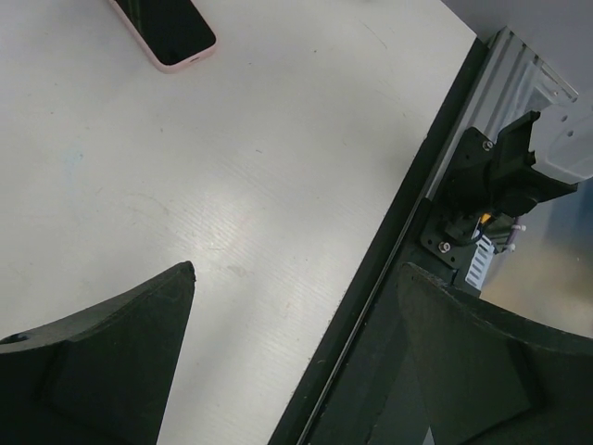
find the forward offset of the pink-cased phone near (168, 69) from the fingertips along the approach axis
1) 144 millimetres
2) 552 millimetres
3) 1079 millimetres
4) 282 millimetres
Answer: 4
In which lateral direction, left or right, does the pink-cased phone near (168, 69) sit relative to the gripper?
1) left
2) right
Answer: 1
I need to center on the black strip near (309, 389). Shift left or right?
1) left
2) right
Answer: 2
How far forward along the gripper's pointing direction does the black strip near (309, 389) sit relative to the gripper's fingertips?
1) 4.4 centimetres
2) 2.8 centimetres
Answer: 2
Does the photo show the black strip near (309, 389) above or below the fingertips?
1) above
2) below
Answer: 2
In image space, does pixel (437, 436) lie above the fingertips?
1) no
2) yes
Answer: 1
